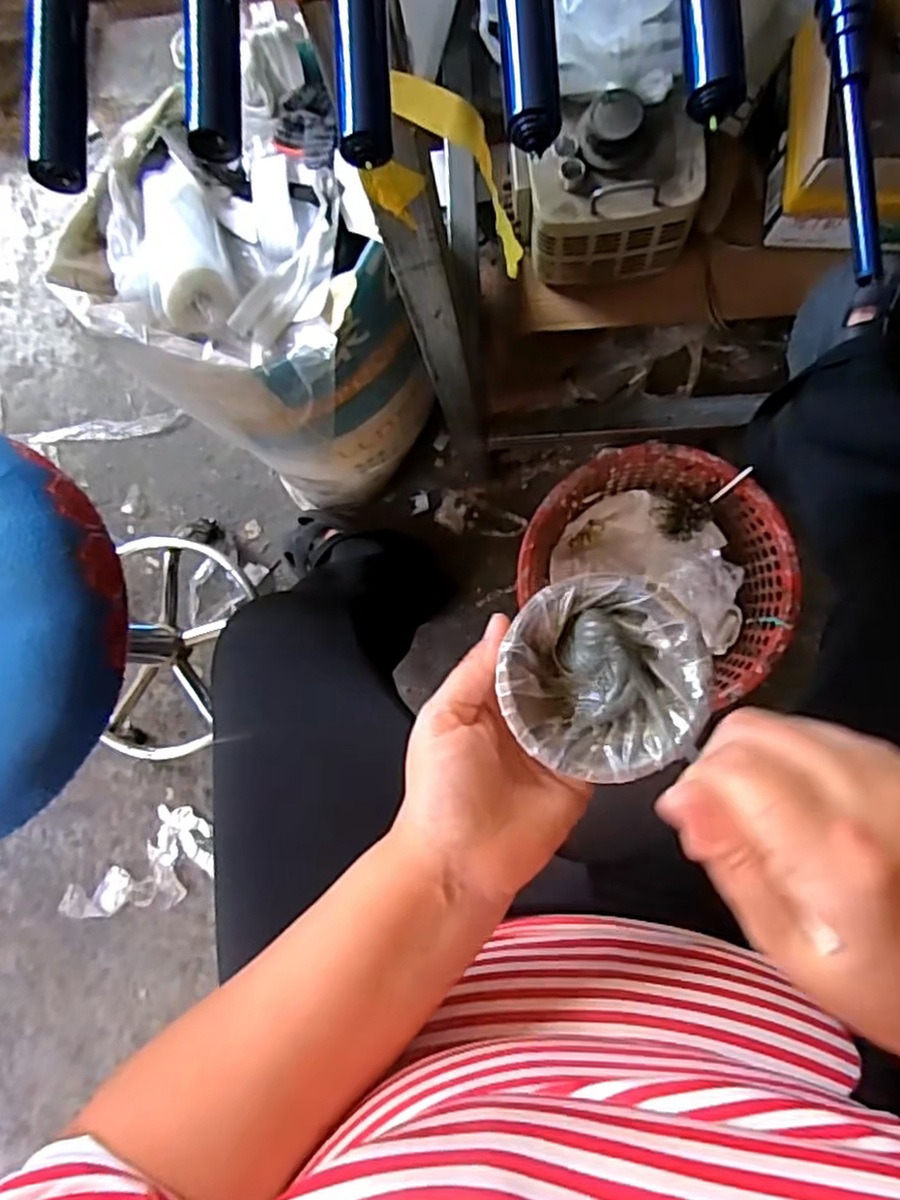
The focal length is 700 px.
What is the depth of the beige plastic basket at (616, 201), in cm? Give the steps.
Endpoints: (616, 90), (616, 283)
Physical size ≈ 22.6 cm
Size in pixels = 283 - 90 = 193 px
Distance from the camera = focal length * physical size / size in pixels = 700 * 22.6 / 193 = 82.0 cm
